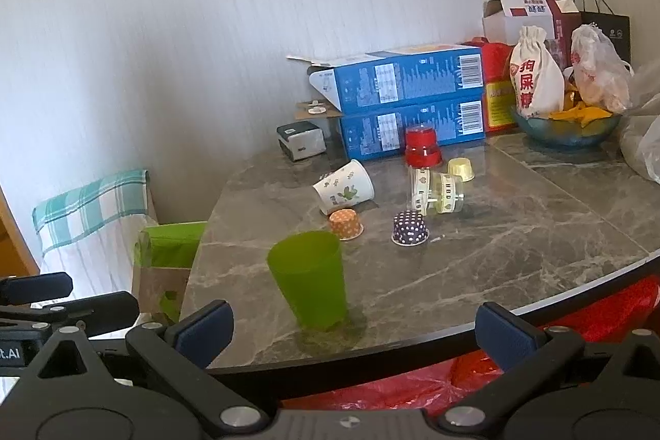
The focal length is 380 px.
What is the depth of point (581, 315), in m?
0.454
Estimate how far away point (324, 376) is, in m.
0.339
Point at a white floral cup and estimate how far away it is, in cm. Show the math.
Position in the image: (346, 187)
Opposite edges: (318, 197), (369, 177)
Apparent size = sqrt((369 - 318)^2 + (197 - 177)^2) = 55 px
True size ≈ 8.0 cm
Distance = focal length * true size / apparent size = 380 * 8.0 / 55 = 55.3 cm
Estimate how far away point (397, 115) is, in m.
0.732
